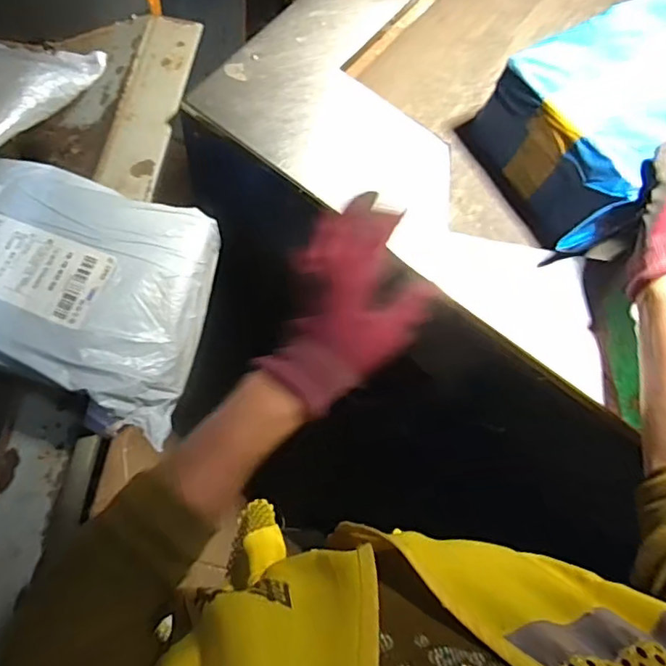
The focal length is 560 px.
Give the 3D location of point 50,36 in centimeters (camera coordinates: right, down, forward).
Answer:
(-41.5, -43.6, 74.7)

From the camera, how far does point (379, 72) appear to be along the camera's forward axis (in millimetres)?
693

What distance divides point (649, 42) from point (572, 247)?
0.231 m

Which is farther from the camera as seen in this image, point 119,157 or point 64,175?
point 119,157

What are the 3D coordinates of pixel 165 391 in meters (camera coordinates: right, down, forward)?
(-0.154, 0.051, 0.497)

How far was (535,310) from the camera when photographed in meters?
0.614

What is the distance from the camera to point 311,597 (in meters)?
0.323

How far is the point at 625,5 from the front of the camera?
0.608m

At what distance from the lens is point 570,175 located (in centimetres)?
58.4

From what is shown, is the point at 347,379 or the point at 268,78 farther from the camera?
the point at 268,78

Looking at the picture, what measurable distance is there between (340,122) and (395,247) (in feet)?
0.521

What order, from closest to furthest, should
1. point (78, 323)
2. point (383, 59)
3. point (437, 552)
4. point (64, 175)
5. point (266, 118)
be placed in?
point (437, 552) → point (78, 323) → point (64, 175) → point (266, 118) → point (383, 59)

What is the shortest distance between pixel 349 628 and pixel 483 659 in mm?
62

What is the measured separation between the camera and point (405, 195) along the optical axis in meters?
0.627

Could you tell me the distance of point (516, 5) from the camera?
2.470 feet

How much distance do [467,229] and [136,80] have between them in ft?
1.431

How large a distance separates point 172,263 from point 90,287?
74 millimetres

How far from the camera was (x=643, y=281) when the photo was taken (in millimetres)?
521

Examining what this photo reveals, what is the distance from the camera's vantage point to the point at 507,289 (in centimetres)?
62.1

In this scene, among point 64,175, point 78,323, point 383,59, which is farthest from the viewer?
point 383,59

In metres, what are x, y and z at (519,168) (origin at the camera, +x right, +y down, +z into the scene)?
(0.202, -0.186, 0.639)

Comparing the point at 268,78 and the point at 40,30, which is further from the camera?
the point at 40,30

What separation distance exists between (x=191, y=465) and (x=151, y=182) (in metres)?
0.370
